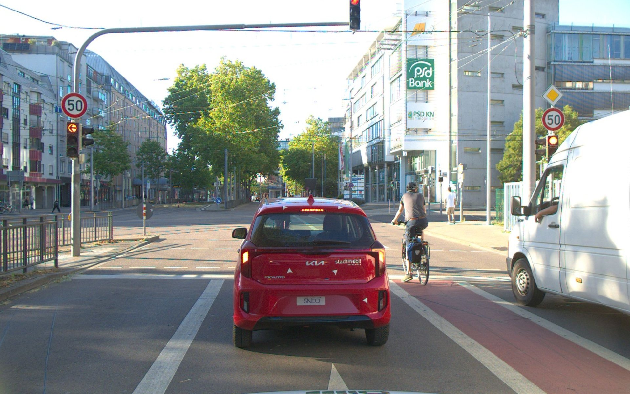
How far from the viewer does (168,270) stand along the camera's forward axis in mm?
10866

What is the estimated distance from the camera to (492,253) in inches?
595

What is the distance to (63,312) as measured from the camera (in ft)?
22.7

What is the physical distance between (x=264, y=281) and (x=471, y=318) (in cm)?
317

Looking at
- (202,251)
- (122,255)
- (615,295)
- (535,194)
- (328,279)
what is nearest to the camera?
(328,279)

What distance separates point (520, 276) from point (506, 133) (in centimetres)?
5934

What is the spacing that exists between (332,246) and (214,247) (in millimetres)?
11170

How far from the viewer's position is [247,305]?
4968mm

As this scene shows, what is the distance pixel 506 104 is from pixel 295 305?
64.0 metres

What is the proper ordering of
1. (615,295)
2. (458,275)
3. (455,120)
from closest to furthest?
(615,295)
(458,275)
(455,120)

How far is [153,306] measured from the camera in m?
7.35

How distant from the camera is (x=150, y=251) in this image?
14.5 metres

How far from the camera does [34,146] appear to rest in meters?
67.7

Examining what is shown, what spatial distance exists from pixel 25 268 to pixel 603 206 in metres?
10.6

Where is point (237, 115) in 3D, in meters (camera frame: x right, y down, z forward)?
(-9.55, -8.60, 61.25)

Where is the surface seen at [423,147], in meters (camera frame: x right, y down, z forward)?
(13.10, -5.58, 67.02)

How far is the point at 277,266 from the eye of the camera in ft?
16.6

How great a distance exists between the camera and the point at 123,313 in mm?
6932

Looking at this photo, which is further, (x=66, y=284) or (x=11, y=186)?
(x=11, y=186)

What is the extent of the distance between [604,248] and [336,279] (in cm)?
321

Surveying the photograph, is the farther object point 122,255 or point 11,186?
point 11,186

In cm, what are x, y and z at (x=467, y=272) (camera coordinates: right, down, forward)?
(312, 158, 1120)
